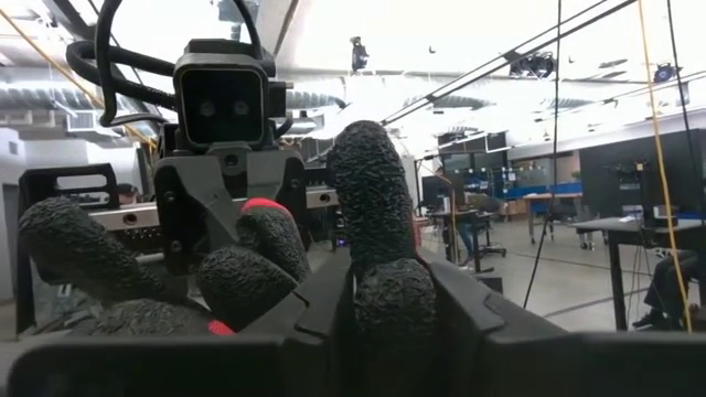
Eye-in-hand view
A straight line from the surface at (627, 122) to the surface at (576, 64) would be 4.0 ft long.
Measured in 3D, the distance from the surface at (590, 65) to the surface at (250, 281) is 18.7 ft.
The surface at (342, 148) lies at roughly 0.3 ft from the camera.
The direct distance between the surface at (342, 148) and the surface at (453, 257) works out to 16.7 ft.
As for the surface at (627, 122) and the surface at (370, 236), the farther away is the surface at (627, 122).
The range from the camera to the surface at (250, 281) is 0.3 ft.
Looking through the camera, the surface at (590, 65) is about 14.9 ft away.
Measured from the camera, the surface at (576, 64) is 14.8 ft away.
